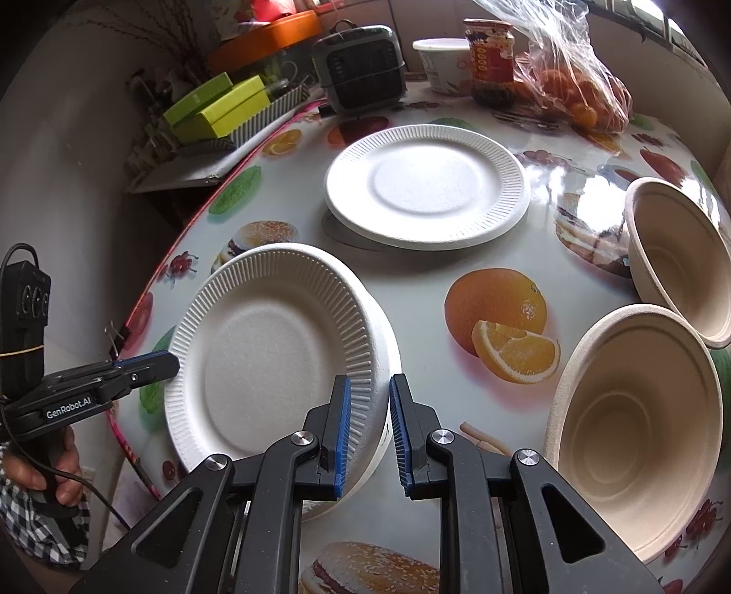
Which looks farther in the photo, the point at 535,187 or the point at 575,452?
the point at 535,187

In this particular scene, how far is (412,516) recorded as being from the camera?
0.116 meters

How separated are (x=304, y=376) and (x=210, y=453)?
0.090 metres

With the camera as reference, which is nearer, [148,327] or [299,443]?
[299,443]

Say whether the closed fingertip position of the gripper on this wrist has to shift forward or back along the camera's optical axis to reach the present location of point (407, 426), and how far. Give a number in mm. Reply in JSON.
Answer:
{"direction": "back", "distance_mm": 45}

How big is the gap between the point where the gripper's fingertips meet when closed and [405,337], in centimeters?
4.7

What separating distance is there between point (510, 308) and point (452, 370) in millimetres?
54

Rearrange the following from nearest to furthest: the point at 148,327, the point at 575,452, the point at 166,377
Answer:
the point at 575,452, the point at 166,377, the point at 148,327

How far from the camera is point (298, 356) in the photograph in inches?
6.33

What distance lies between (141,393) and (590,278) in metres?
0.396

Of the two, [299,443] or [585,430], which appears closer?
[299,443]

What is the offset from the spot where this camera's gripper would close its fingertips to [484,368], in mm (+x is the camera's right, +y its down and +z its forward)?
(65, -4, 15)

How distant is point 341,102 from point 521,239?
0.314 metres

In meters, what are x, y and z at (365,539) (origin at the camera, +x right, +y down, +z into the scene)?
(0.000, 0.123, 0.114)

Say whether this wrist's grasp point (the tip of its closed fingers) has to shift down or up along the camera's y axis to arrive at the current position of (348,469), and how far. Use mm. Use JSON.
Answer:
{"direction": "down", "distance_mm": 35}

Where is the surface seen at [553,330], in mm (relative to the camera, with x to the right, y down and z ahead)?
(113, 12, 141)

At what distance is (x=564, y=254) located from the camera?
16.1 centimetres

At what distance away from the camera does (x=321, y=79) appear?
0.284m

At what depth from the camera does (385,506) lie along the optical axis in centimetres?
12.2

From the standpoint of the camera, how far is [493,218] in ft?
0.590

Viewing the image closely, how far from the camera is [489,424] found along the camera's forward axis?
0.129 m

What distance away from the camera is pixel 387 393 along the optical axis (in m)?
0.123

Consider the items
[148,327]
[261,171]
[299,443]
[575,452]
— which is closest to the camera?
[299,443]

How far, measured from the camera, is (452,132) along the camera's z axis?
9.33 inches

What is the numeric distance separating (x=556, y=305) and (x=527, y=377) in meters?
0.051

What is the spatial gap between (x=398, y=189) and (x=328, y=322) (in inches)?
5.38

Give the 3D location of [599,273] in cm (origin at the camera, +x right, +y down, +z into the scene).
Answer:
(16.6, -2.7, 14.6)
